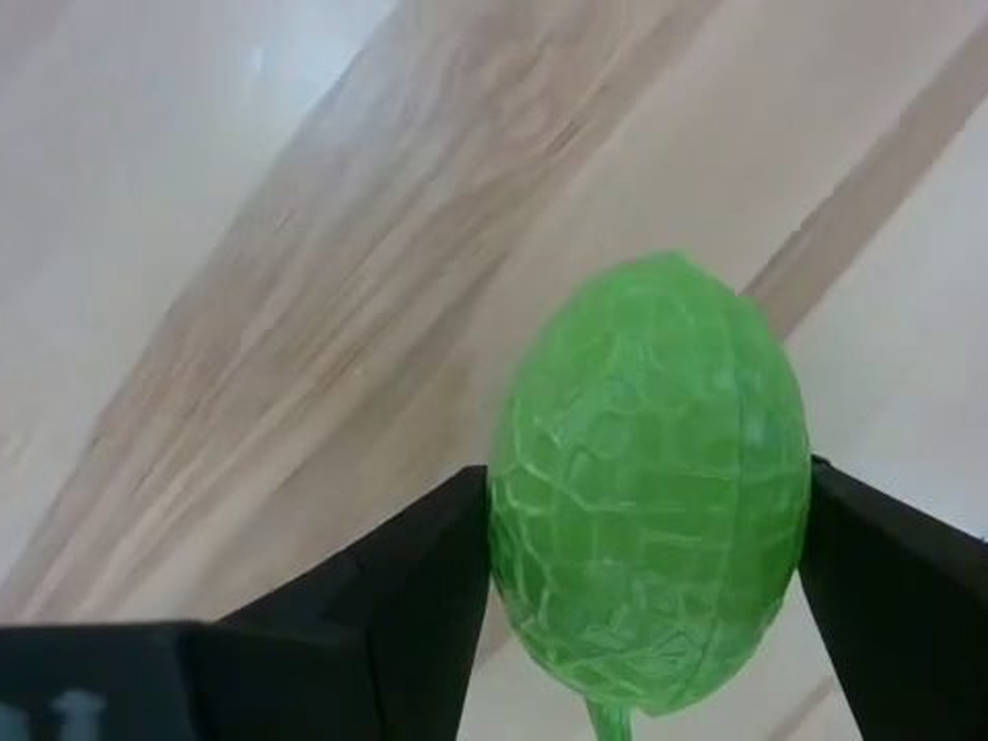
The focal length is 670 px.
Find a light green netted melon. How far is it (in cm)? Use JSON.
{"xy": [649, 466], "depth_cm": 8.1}
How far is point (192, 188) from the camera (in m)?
0.130
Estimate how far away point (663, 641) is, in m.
0.084
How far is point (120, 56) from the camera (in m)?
0.125
